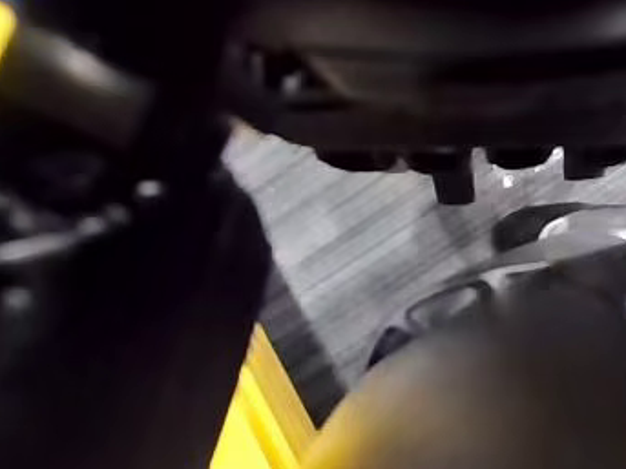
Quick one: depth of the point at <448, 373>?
about 0.101 meters
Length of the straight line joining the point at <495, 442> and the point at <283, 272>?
about 0.669 meters
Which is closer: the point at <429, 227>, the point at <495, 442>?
the point at <495, 442>
